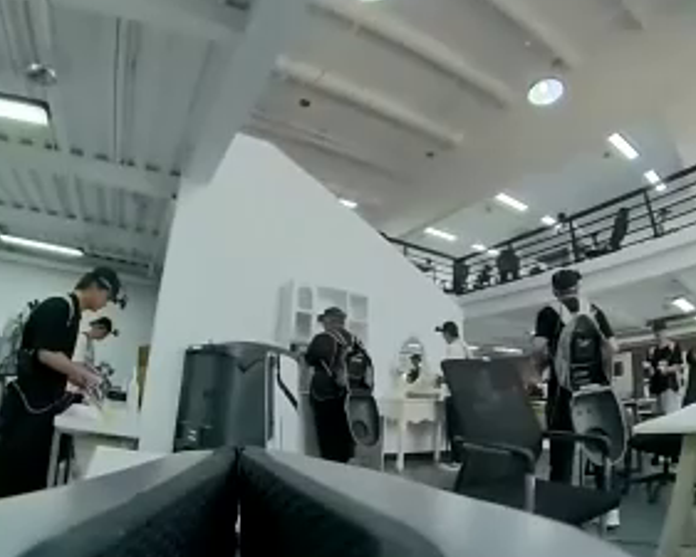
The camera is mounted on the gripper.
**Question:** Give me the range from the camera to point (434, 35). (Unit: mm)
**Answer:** About 5291 millimetres.

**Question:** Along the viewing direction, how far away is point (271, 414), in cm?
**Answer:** About 233.3 centimetres.

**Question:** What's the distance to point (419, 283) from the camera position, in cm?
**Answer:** About 539.2 centimetres.

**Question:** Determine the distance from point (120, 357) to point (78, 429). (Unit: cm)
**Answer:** About 329.7 centimetres.

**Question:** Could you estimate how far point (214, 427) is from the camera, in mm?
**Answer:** About 2160 millimetres.

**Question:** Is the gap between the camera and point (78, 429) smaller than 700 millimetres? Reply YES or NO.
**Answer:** NO.

